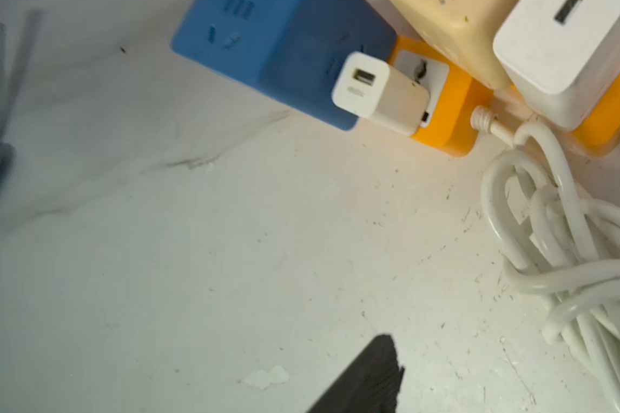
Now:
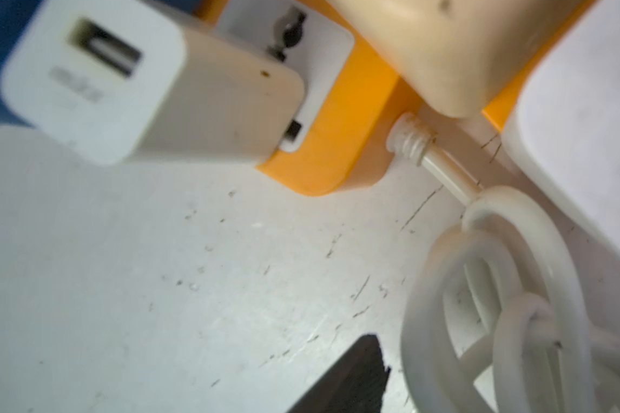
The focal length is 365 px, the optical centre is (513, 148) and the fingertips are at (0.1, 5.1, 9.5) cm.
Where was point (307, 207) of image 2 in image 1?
[434, 171]
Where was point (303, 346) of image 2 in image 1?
[437, 252]
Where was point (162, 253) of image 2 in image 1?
[365, 208]
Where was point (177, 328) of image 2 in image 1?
[375, 248]
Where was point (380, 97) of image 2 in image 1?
[463, 92]
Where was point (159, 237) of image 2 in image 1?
[364, 199]
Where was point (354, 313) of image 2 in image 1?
[464, 230]
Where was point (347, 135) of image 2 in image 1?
[449, 115]
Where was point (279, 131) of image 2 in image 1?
[420, 116]
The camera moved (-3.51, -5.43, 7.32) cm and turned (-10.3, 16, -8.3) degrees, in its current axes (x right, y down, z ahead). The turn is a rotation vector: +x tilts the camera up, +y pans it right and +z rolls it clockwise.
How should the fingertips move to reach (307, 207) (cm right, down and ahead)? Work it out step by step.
In image 1: (434, 171)
Lens distortion: small
Without the rotation = (434, 171) rotated by (10.3, -16, 8.3) degrees = (318, 83)
Disparity in y = 83 - 207 = -124 px
Pixels from centre = 83 - 148 = -65 px
Depth = (focal length × move down - pixels from centre × move ahead) / disparity = (365 × (-5.43) - (-65) × 7.32) / (-124) = (-1981.95 - (-475.8)) / (-124) = -1506.15 / (-124) = 12.1 cm
Right of the camera = (x - centre x) × depth / focal length = (307 - 513) × 12.1 / 365 = -6.8 cm
Down from the camera = (y - centre y) × depth / focal length = (207 - 148) × 12.1 / 365 = 2.0 cm
From the fingertips = (right, down, depth) - fingertips = (-6.8, 2.0, 12.1) - (0.1, 5.1, 9.5) = (-6.9, -3.1, 2.6) cm
Between the fingers? no
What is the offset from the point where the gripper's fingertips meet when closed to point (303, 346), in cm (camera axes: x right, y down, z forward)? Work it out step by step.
In image 1: (437, 252)
Lens distortion: small
Without the rotation = (437, 252) rotated by (10.3, -16, 8.3) degrees = (315, 170)
Disparity in y = 170 - 346 = -176 px
Pixels from centre = 170 - 148 = 22 px
Depth = (focal length × move down - pixels from centre × move ahead) / disparity = (365 × (-5.43) - 22 × 7.32) / (-176) = (-1981.95 - 161.04) / (-176) = -2142.99 / (-176) = 12.2 cm
Right of the camera ≈ -7.0 cm
Down from the camera ≈ 6.2 cm
From the fingertips = (right, down, depth) - fingertips = (-7.0, 6.2, 12.2) - (0.1, 5.1, 9.5) = (-7.1, 1.1, 2.7) cm
Between the fingers? no
